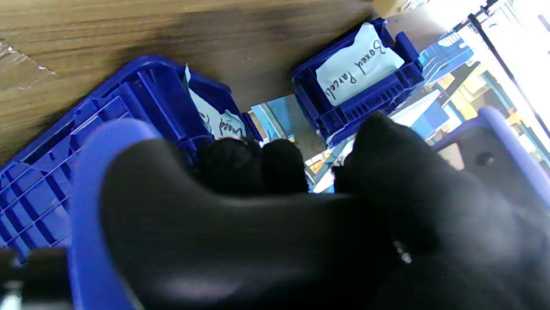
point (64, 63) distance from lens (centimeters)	27.1
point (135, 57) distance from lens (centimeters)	31.3
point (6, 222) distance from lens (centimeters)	30.9
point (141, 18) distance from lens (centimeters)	27.2
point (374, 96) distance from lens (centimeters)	52.1
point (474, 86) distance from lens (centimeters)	108.5
